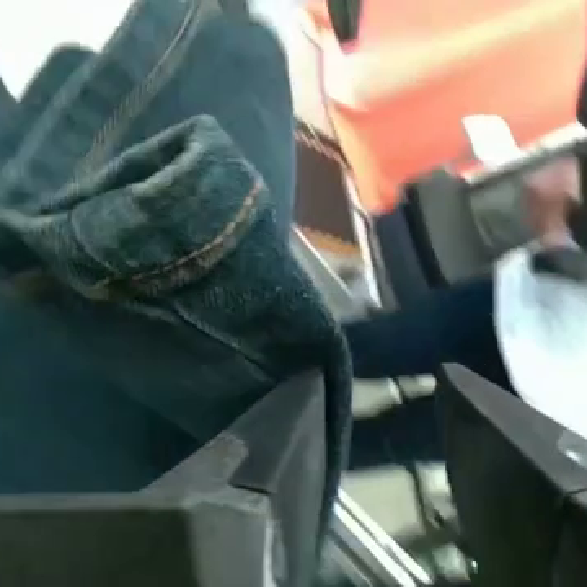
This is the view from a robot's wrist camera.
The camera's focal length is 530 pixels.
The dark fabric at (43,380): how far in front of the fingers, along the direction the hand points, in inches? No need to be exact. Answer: 4 in
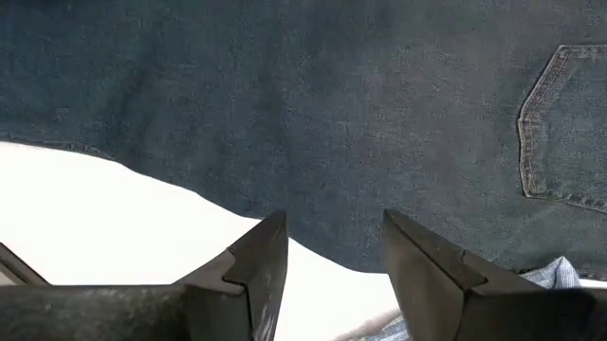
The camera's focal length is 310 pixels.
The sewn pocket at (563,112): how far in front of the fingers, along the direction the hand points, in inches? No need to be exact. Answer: 6 in
